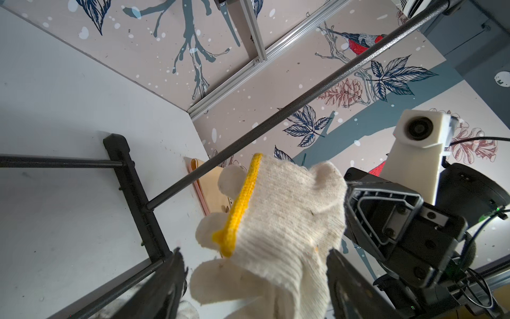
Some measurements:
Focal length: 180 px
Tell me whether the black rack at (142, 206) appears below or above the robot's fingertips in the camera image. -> Above
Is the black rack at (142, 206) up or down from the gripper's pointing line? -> Down
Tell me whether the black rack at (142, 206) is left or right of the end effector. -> Left
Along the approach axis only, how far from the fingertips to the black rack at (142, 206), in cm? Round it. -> Around 19 centimeters
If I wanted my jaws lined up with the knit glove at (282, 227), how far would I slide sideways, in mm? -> Right: 16 millimeters
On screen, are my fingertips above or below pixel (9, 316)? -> Above
